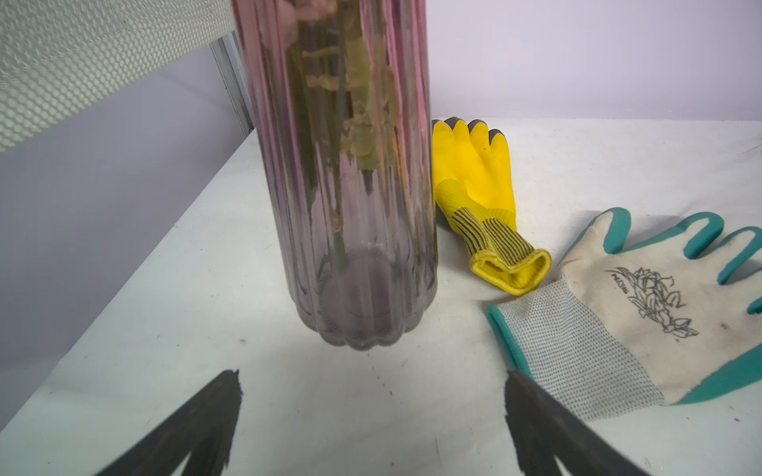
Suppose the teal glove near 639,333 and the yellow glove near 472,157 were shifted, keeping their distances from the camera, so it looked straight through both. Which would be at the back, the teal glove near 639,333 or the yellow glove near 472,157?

the yellow glove

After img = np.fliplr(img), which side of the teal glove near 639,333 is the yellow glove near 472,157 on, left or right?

right

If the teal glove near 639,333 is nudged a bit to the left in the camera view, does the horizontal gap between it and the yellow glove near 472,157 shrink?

yes

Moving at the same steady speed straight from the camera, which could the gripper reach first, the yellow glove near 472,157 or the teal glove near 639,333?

the teal glove

